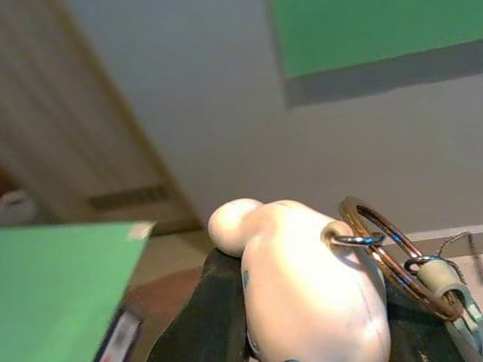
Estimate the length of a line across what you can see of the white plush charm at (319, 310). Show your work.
Actual size ~ 2.5 cm
Endpoints: (248, 337), (384, 287)
Apparent size = sqrt((384 - 248)**2 + (337 - 287)**2) = 145 px
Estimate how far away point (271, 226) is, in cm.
7.3
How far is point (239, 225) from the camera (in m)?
0.08
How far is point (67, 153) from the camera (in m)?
0.95
